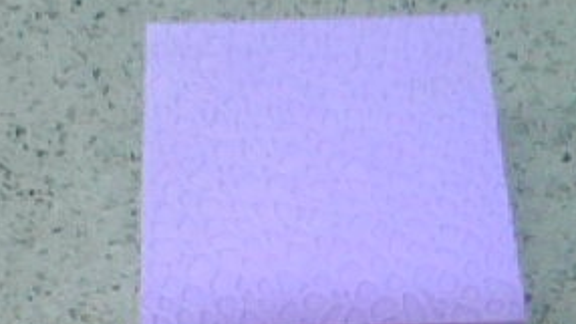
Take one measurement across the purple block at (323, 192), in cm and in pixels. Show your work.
True size ≈ 5.9 cm
Opposite edges: (144, 197), (507, 188)
Size in the image = √((507 − 144)² + (197 − 188)²) = 363 px
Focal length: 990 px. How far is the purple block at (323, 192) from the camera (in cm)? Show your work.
Depth = focal length × true size / size in the image = 990 × 5.9 / 363 = 16.1 cm
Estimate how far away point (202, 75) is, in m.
0.17
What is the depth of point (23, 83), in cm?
24.3
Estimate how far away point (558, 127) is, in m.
0.24
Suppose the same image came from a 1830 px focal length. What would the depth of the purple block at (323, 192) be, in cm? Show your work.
Depth = focal length × true size / size in the image = 1830 × 5.9 / 363 = 29.7 cm
